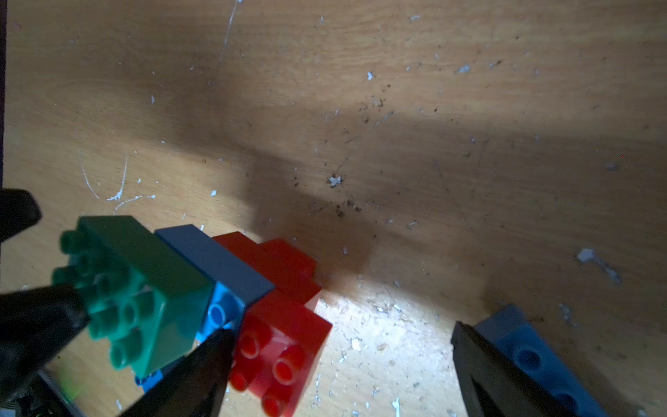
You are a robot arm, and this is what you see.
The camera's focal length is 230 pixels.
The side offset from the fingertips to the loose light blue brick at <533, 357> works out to 7.0 cm to the right.
